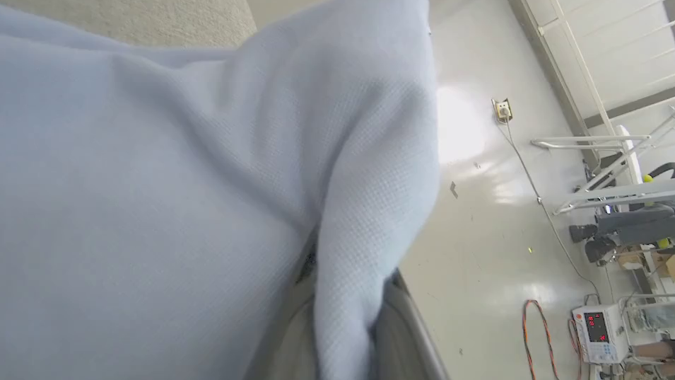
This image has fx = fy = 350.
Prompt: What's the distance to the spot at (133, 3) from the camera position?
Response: 19.9 cm.

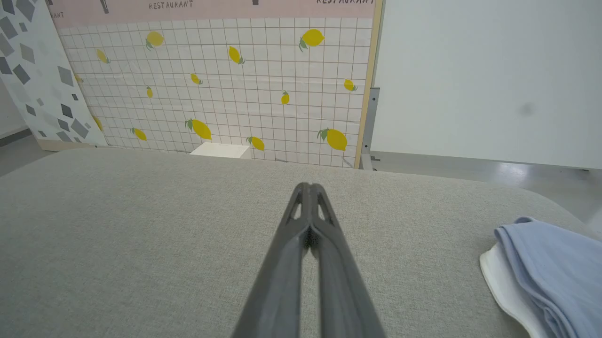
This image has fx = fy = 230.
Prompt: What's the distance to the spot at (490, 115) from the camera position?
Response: 91.5 cm.

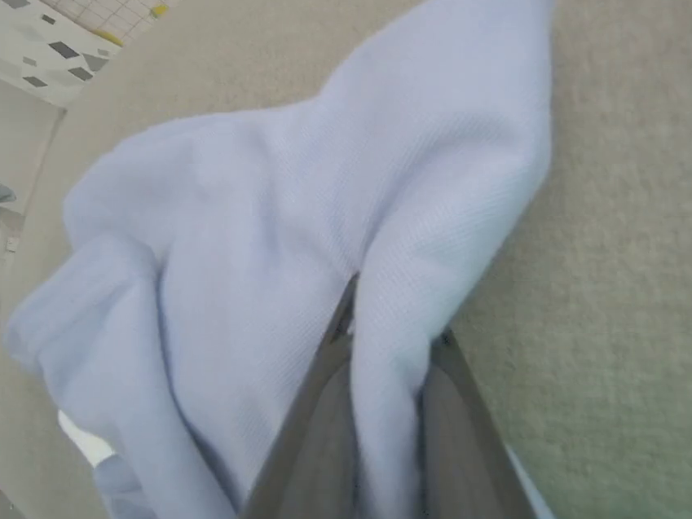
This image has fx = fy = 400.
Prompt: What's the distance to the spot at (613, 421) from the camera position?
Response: 8.7 cm.

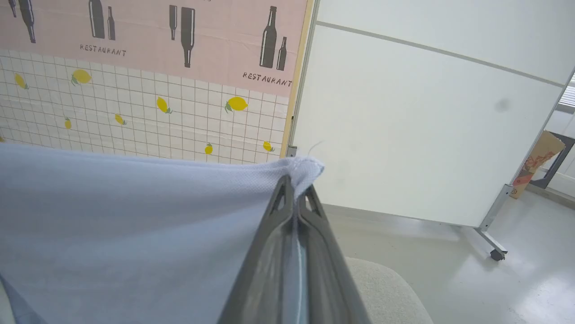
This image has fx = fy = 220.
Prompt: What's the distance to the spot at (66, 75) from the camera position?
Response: 79.1 cm.

